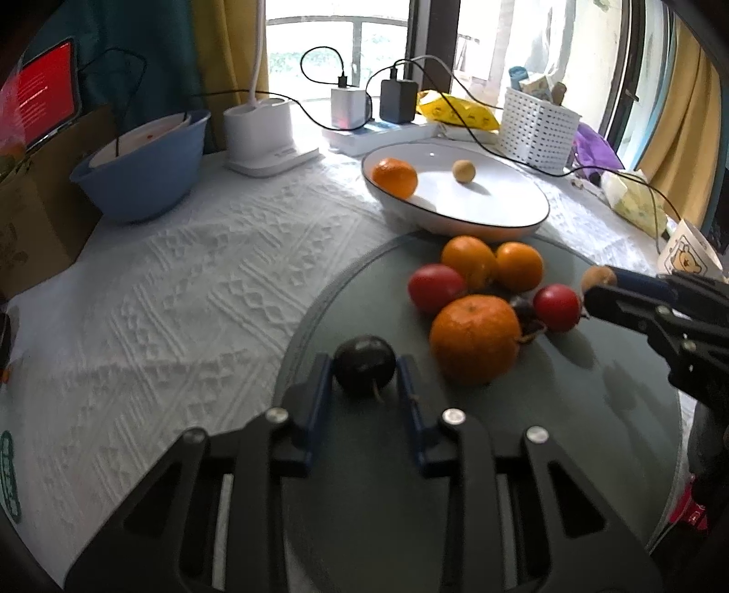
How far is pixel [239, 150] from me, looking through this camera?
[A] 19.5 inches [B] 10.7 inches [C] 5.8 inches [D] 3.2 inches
[B] 10.7 inches
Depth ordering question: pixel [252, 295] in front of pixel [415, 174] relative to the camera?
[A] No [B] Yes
[B] Yes
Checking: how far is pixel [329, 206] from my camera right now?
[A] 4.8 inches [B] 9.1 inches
[B] 9.1 inches
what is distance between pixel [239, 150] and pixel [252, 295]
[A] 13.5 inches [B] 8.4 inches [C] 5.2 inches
[B] 8.4 inches
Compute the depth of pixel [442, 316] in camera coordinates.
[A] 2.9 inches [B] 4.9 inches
[B] 4.9 inches
